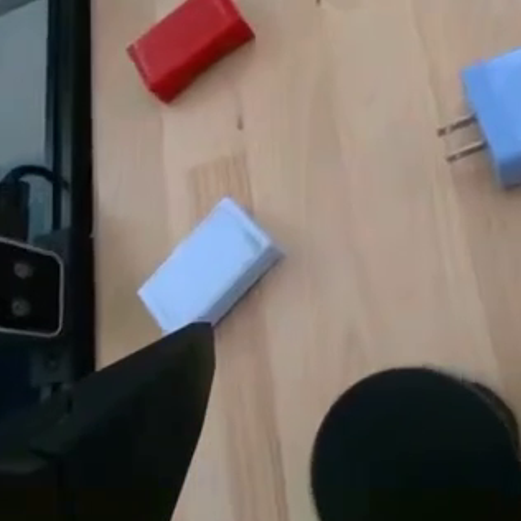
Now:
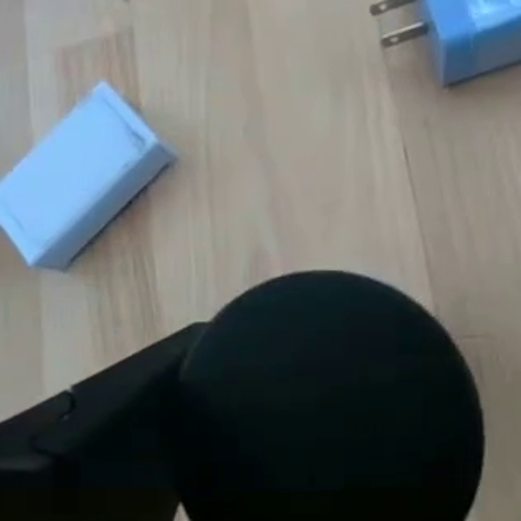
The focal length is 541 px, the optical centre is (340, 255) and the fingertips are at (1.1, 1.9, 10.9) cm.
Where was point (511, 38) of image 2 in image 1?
out of view
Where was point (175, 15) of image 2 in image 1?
[279, 140]
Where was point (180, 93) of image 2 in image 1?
[284, 201]
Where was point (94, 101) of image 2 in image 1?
[220, 213]
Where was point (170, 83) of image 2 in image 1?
[277, 194]
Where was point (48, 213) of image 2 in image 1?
[186, 303]
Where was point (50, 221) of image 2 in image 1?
[187, 310]
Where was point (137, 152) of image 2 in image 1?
[254, 253]
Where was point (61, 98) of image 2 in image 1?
[193, 207]
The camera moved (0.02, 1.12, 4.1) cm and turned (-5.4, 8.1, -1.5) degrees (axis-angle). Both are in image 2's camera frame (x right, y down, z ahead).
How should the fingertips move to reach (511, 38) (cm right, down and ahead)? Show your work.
Match in image 1: out of view, so can't triangulate
Depth ≈ 16.4 cm
Right of the camera = (x - centre x) · depth / focal length = (511 - 340) · 16.4 / 541 = 5.2 cm
Down from the camera = (y - centre y) · depth / focal length = (38 - 255) · 16.4 / 541 = -6.6 cm
Offset = (right, down, depth) - fingertips = (5.2, -6.6, 16.4) - (1.1, 1.9, 10.9) = (4.1, -8.5, 5.5) cm
Between the fingers? no
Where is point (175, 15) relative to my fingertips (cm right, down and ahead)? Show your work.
Match in image 1: (279, 140)
Lens distortion: small
With the camera's turn undone = (279, 140) rotated by (5.4, -8.1, 1.5) degrees = (201, 79)
Disparity in y = 79 - 15 = 64 px
Pixels from centre = 79 - 255 = -176 px
Depth = (focal length · move down - pixels from centre · move ahead) / disparity = (541 · 1.12 - (-176) · 4.1) / 64 = (605.92 - (-721.6)) / 64 = 1327.52 / 64 = 20.7 cm
Right of the camera = (x - centre x) · depth / focal length = (175 - 340) · 20.7 / 541 = -6.3 cm
Down from the camera = (y - centre y) · depth / focal length = (15 - 255) · 20.7 / 541 = -9.2 cm
Offset = (right, down, depth) - fingertips = (-6.3, -9.2, 20.7) - (1.1, 1.9, 10.9) = (-7.4, -11.1, 9.8) cm
Between the fingers? no
